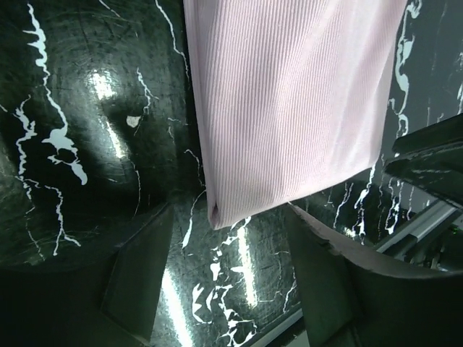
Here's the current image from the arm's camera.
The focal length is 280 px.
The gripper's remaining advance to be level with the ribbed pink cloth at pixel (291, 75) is 5cm.
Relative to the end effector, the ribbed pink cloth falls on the right.
